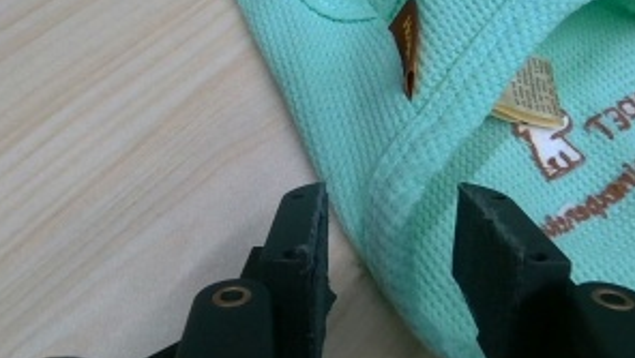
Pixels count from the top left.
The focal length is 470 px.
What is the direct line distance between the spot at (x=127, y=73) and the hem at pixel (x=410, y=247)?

~4.2 inches

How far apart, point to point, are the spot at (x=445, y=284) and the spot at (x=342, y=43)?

~3.4 inches

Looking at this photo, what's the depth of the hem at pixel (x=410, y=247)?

~4.4 inches

